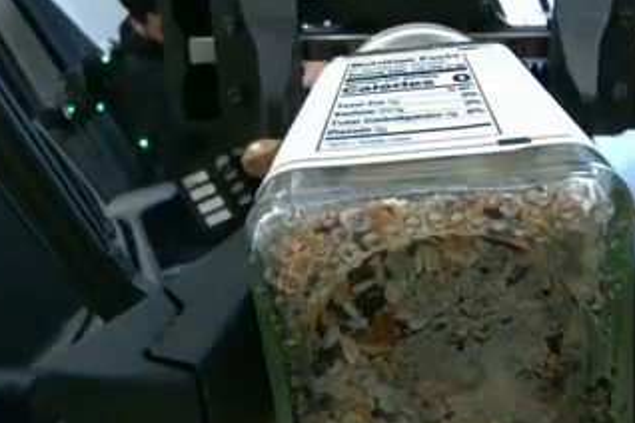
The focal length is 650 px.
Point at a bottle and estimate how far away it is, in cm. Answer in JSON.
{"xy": [442, 218], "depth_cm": 6.8}
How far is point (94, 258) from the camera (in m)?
0.57
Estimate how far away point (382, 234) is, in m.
0.07
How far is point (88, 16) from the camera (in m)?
3.56
